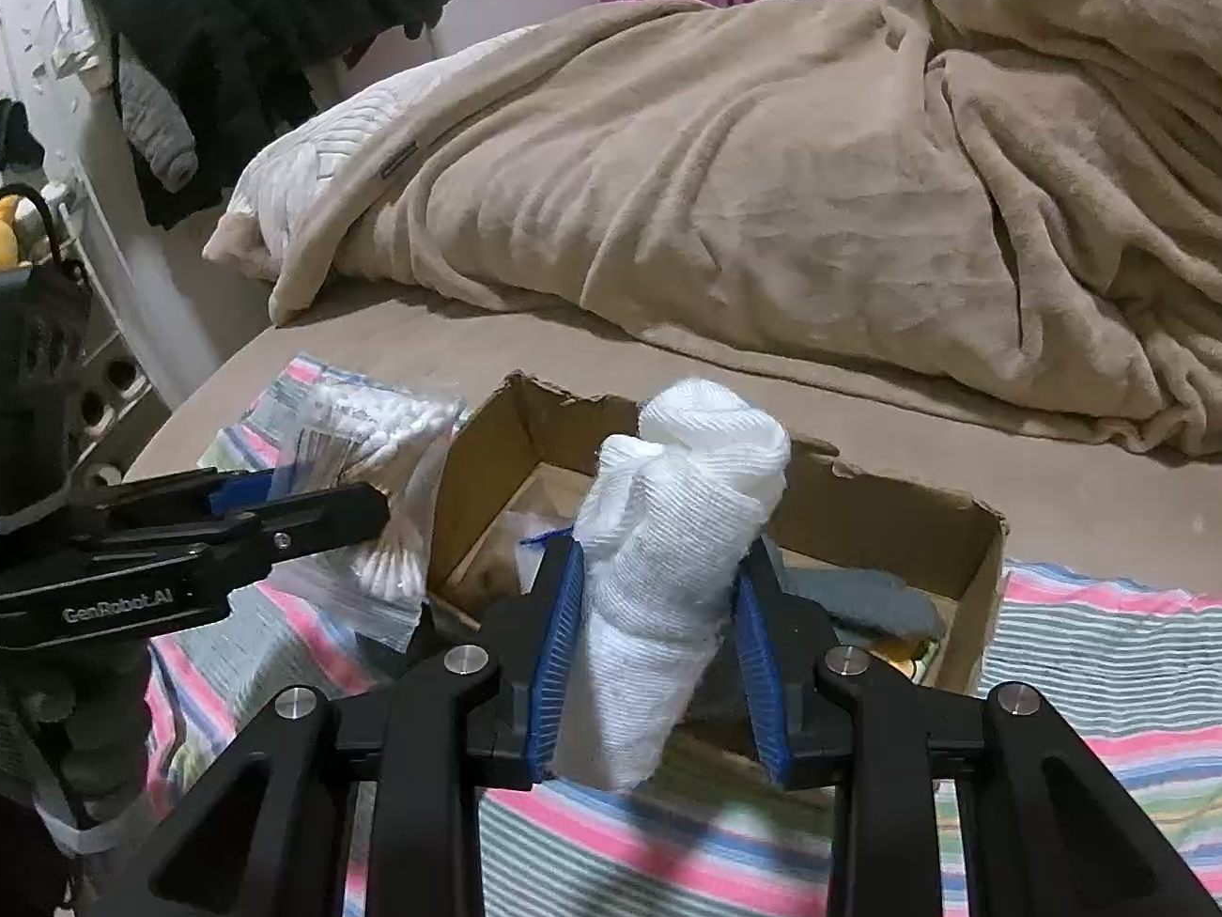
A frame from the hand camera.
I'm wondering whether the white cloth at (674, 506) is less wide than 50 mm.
Yep
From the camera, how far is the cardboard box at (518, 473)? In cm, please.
32.6 cm
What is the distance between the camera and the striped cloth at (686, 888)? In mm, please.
163 mm
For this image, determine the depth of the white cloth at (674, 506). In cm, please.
11.0 cm
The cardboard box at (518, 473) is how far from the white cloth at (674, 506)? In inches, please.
9.1 in
